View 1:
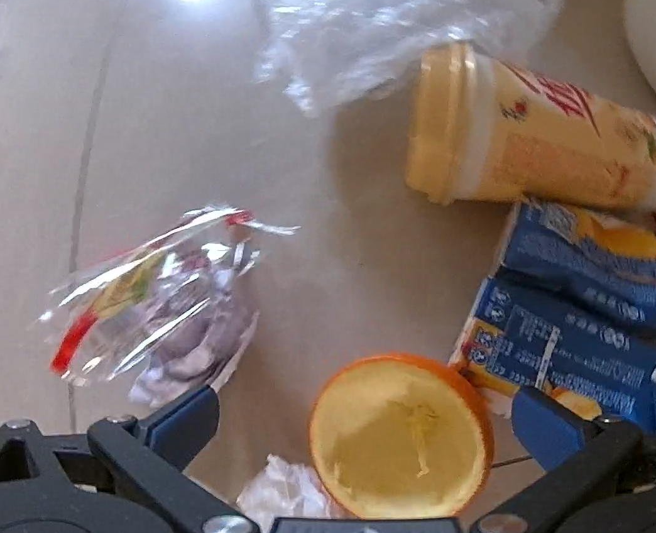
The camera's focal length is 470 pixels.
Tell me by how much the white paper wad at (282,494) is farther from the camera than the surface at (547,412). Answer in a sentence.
Relative to the surface at (547,412), the white paper wad at (282,494) is further back by 7.8 centimeters.

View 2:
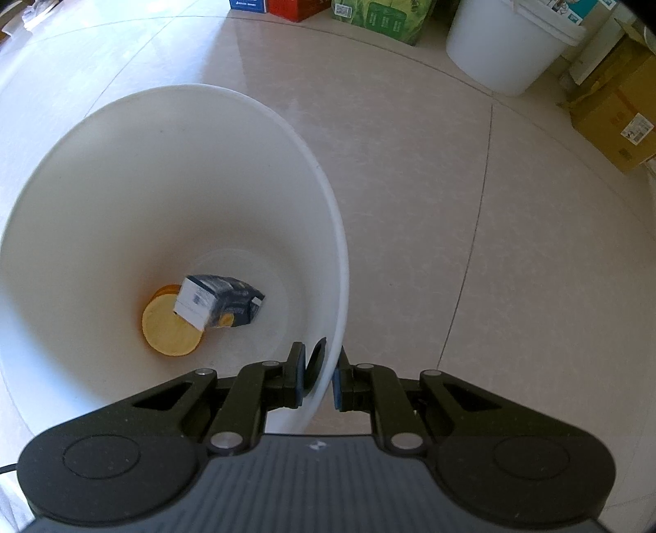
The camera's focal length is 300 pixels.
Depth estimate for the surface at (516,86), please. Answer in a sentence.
The surface at (516,86) is at a depth of 42.0 centimeters.

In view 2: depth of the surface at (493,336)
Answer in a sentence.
From where the picture was taken, the surface at (493,336) is about 39.6 centimeters away.

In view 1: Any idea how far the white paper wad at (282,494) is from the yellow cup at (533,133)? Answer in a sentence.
The actual distance between the white paper wad at (282,494) and the yellow cup at (533,133) is close to 18.0 centimeters.

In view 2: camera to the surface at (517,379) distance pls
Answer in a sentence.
Along the camera's viewing axis, the surface at (517,379) is 38.7 centimeters out.

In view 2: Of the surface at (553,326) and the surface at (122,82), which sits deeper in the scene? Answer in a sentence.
Comparing how far the surface at (553,326) and the surface at (122,82) are from the camera, the farther is the surface at (122,82).

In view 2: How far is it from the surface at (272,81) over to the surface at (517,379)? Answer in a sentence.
A string stretched from the surface at (272,81) to the surface at (517,379) would measure 63.8 centimeters.

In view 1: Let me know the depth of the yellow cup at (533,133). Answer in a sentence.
Looking through the camera, the yellow cup at (533,133) is about 16.3 centimeters away.

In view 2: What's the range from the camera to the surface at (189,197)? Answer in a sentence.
As far as I can tell, the surface at (189,197) is 21.9 centimeters from the camera.

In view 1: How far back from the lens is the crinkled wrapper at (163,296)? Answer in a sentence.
The camera is separated from the crinkled wrapper at (163,296) by 18.8 centimeters.

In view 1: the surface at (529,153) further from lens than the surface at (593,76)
no

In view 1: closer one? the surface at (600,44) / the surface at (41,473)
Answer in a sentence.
Of the surface at (600,44) and the surface at (41,473), the camera is closer to the surface at (41,473).

